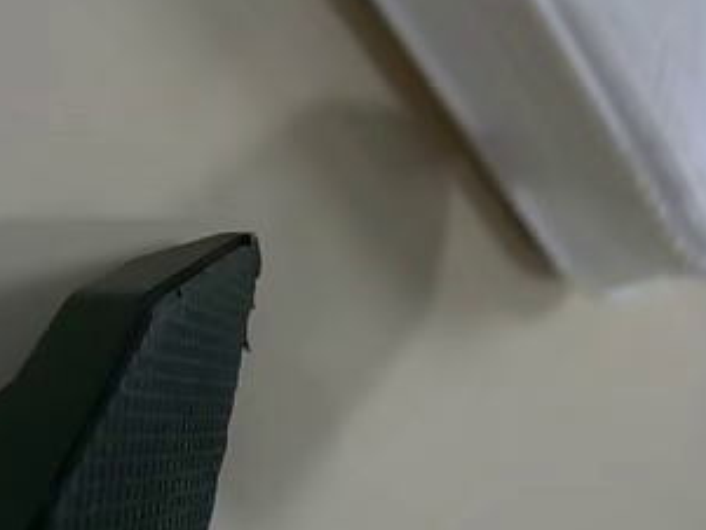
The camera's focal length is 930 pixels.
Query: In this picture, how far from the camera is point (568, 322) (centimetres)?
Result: 14.9 centimetres
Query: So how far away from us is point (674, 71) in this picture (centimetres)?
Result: 12.1 centimetres
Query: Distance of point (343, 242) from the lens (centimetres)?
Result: 12.1 centimetres
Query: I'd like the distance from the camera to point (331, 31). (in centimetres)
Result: 12.5 centimetres
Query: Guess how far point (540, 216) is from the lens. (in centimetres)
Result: 13.3 centimetres
